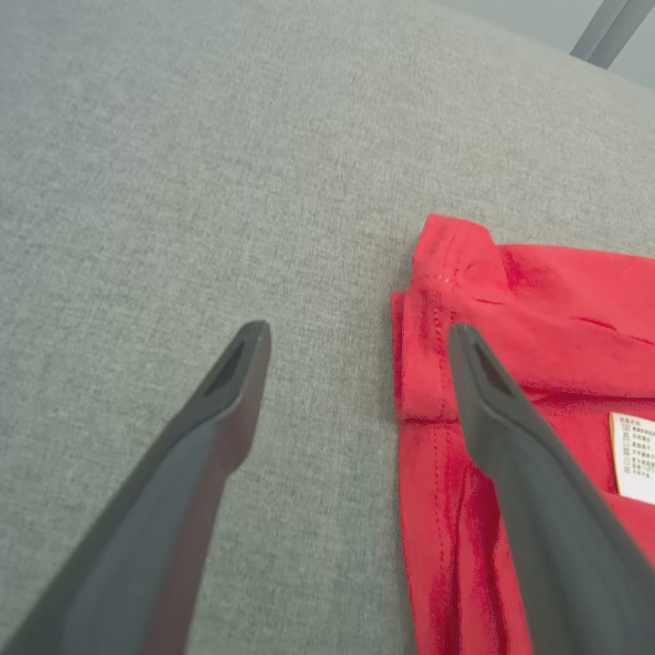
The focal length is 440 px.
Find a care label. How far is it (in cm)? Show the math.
Location: (640, 438)
Endpoints: (639, 499), (640, 417)
Span in the image = √((640 - 639)² + (499 - 417)²) = 82 px
Real span ≈ 3.1 cm
Distance from the camera = focal length × real span / span in the image = 440 × 3.1 / 82 = 16.6 cm
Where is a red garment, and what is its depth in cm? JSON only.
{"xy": [632, 335], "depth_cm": 18.3}
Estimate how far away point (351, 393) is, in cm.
15.4
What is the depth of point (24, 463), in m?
0.12
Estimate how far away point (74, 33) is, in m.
0.21
